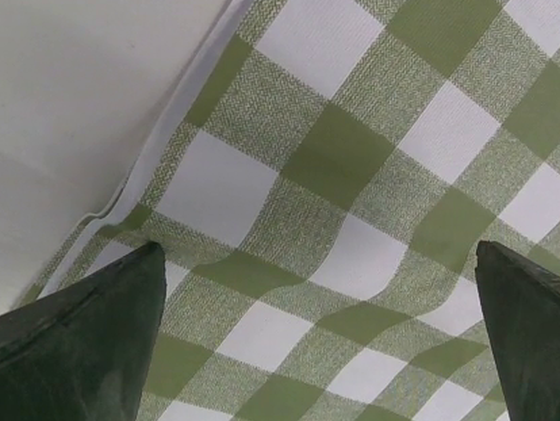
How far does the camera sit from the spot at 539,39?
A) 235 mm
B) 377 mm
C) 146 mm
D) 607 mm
C) 146 mm
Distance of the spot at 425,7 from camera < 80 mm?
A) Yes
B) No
B) No
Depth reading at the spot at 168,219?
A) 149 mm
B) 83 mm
A) 149 mm
